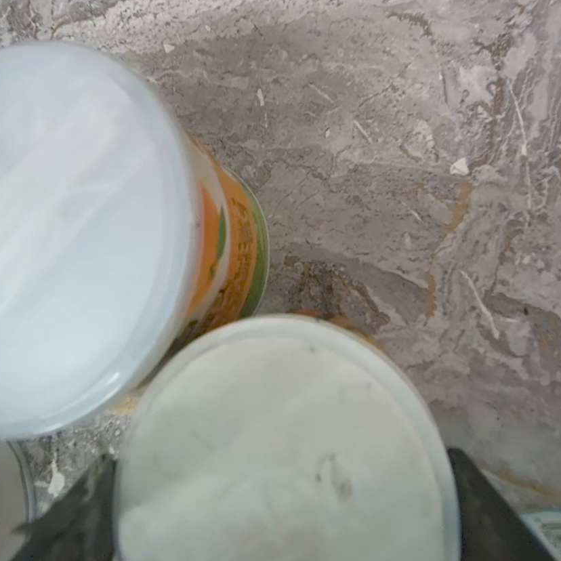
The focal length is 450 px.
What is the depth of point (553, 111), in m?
0.15
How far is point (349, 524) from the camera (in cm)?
7.7
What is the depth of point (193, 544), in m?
0.08
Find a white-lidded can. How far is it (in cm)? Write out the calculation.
Location: (288, 498)
Edge pixels: (116, 473), (451, 473)
Span in pixels = 451 - 116 = 335 px
Real span: about 6.2 cm
Distance from the camera = focal length * real span / span in pixels = 450 * 6.2 / 335 = 8.3 cm
